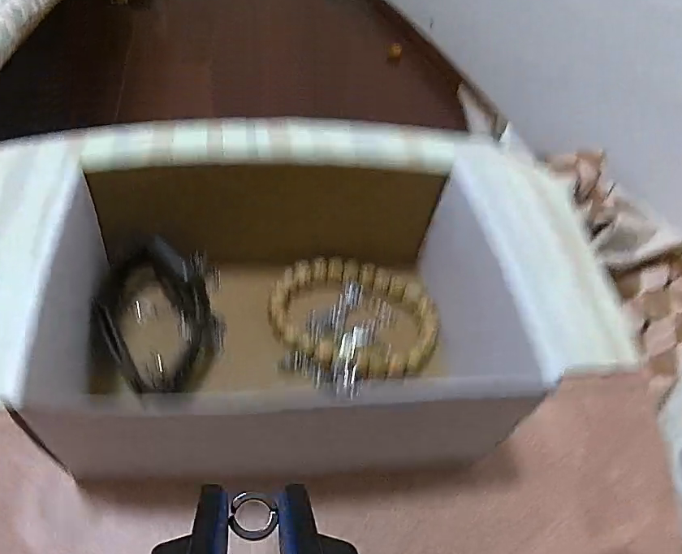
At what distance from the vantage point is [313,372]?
0.734 feet

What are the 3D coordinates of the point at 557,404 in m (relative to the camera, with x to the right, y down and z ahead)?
(0.116, 0.061, 0.240)

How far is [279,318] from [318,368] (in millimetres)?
30

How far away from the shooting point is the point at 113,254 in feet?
0.765

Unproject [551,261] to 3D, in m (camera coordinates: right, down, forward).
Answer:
(0.139, -0.015, 0.309)

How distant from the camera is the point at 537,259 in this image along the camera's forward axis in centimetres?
30.8

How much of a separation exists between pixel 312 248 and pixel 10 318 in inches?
6.35

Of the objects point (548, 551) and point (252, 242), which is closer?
point (548, 551)

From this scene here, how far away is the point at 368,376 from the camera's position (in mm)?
226

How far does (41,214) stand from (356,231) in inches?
7.47

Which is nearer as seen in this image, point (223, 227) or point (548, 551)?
point (548, 551)

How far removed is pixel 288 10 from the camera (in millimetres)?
1824

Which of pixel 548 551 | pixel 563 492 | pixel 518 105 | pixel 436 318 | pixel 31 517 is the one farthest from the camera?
pixel 518 105

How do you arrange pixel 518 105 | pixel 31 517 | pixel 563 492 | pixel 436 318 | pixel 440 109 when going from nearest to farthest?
1. pixel 31 517
2. pixel 563 492
3. pixel 436 318
4. pixel 518 105
5. pixel 440 109

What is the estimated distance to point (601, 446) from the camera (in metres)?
0.229

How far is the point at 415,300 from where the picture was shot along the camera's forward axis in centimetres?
25.7

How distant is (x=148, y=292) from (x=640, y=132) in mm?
926

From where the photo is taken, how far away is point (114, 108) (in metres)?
1.163

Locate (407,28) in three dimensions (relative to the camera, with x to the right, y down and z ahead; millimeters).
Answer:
(284, -951, 1732)

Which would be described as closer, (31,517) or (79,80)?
(31,517)

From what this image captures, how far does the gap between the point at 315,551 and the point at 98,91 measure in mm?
1433

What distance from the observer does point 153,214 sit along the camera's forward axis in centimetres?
22.2

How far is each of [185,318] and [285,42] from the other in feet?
5.182
